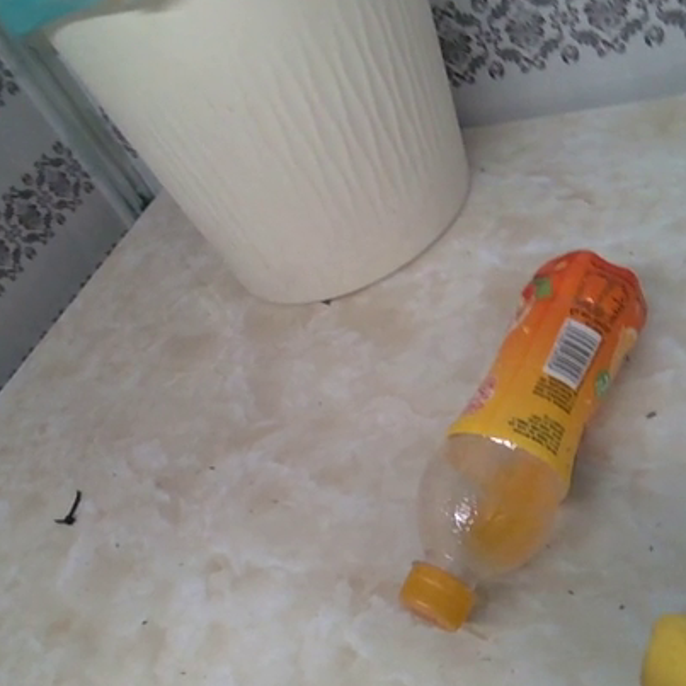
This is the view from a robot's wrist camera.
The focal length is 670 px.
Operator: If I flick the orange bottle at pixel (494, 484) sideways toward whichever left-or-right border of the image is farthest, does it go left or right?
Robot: left
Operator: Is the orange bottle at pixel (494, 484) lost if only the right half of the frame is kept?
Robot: no
